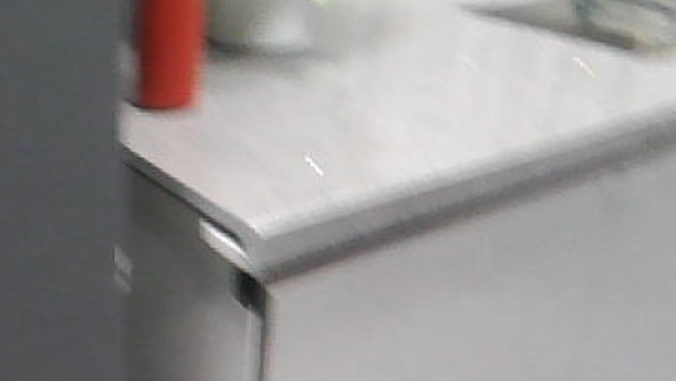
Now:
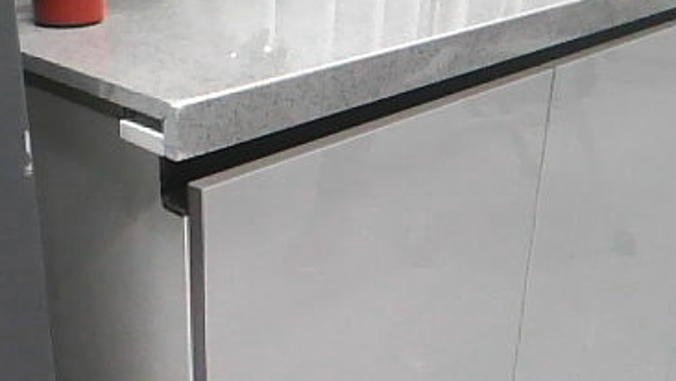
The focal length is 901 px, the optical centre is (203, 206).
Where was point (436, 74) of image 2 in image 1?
[504, 186]
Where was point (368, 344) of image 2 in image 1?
out of view
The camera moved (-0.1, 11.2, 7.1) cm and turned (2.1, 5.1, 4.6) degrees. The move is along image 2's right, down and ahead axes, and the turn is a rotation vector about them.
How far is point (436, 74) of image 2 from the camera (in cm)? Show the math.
Match in image 1: (504, 186)
Lens distortion: small
With the camera's turn undone = (504, 186) rotated by (-2.1, -5.1, -4.6) degrees = (416, 199)
Shift in y = 199 − 74 = 125 px
Pixels from centre = 199 − 206 = -7 px
Depth = (focal length × move down − pixels from centre × move ahead) ÷ shift = (901 × 11.2 − (-7) × 7.1) ÷ 125 = (10091.2 − (-49.7)) ÷ 125 = 10140.9 ÷ 125 = 81.1 cm
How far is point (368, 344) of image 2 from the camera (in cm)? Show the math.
Match in image 1: out of view, so can't triangulate
Depth by eye ≈ 90.2 cm
